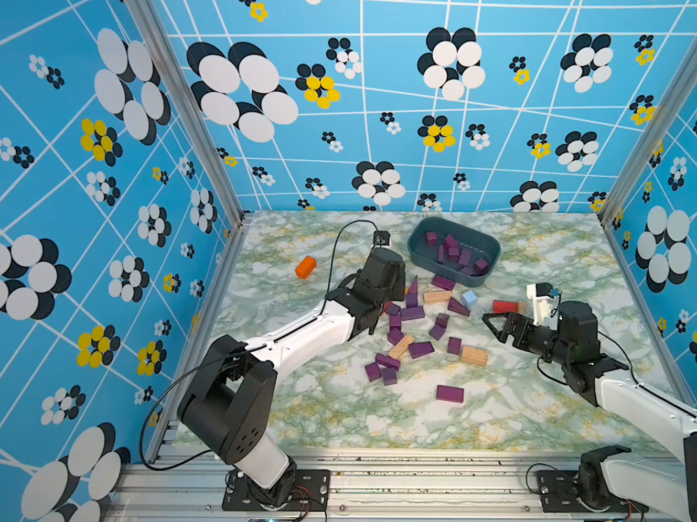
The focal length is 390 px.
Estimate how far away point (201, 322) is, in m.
1.048
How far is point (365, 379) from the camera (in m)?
0.892
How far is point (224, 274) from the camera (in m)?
1.117
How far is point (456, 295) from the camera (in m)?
1.041
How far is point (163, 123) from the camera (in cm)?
90.2
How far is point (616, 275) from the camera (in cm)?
108.7
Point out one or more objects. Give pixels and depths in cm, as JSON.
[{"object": "lone purple brick", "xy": [442, 392], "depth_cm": 87.1}, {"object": "orange brick", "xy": [304, 269], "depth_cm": 106.9}, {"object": "purple long brick", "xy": [419, 349], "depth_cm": 94.3}, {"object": "dark teal storage bin", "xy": [465, 256], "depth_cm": 110.9}, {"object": "natural wood large brick", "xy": [472, 356], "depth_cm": 90.7}, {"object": "purple brick beside bin", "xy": [437, 281], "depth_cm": 106.0}]
